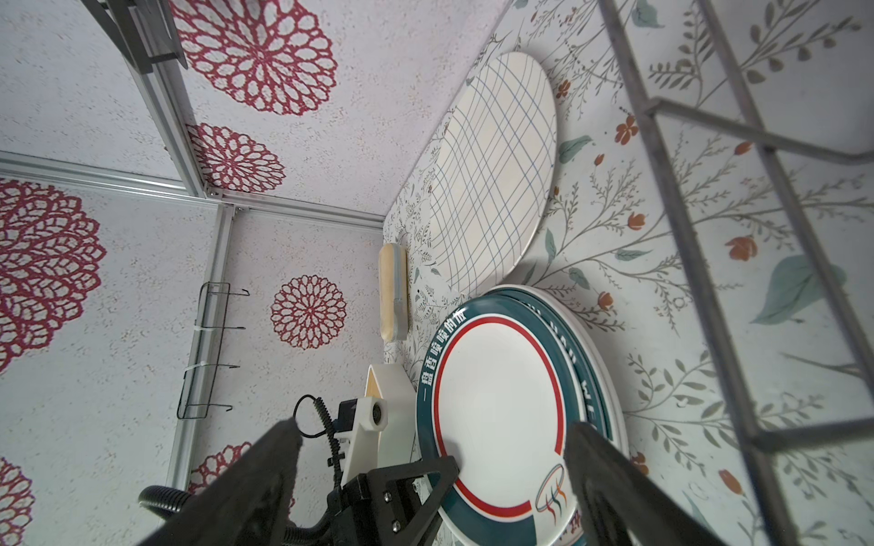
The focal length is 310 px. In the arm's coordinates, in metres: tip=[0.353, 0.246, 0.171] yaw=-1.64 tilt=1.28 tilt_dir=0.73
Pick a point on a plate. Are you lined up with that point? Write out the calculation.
Plate: at (496, 158)
Going straight down, the gripper lands at: (729, 413)
Gap right in the image ≈ -0.159 m
Gap up in the image ≈ 0.229 m
Image right, in the arm's axes = (cos(yaw), sin(yaw)) = (cos(-1.64), sin(-1.64)) = (-0.069, -0.998)
Image up, in the arm's axes = (-sin(yaw), cos(yaw)) = (0.998, -0.069)
Move = gap right · image right + gap up · image up = -0.159 · (-0.069, -0.998) + 0.229 · (0.998, -0.069) = (0.240, 0.143) m
New position = tip + move = (0.353, 0.246) + (0.240, 0.143) = (0.593, 0.389) m
Length of the move = √(0.240² + 0.143²) = 0.279 m
Lined up (within 0.02 m)? 0.279 ≥ 0.02, so no
